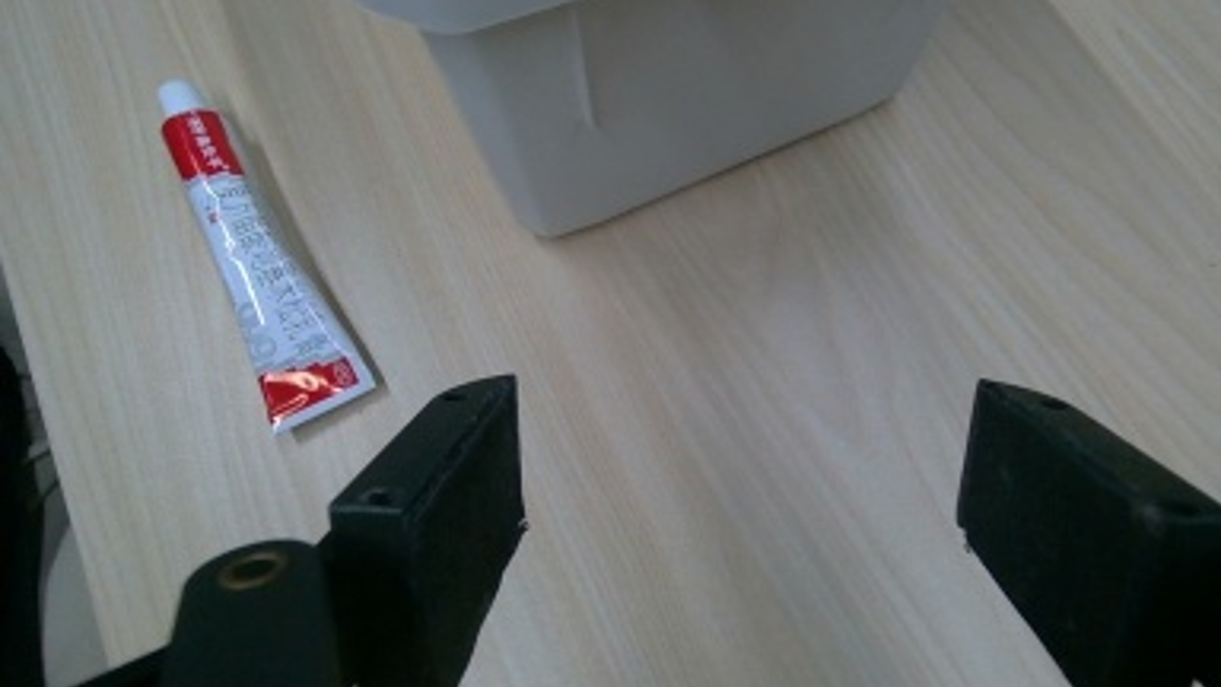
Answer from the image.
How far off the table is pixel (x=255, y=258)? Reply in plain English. Relative to the table, the height of pixel (x=255, y=258) is 1.6 cm.
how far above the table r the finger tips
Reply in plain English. The tool tip's height over the table is 11.8 cm.
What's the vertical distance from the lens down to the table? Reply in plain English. The camera is 22.8 cm above the table.
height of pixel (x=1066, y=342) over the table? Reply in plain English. Relative to the table, the height of pixel (x=1066, y=342) is 0.0 cm.
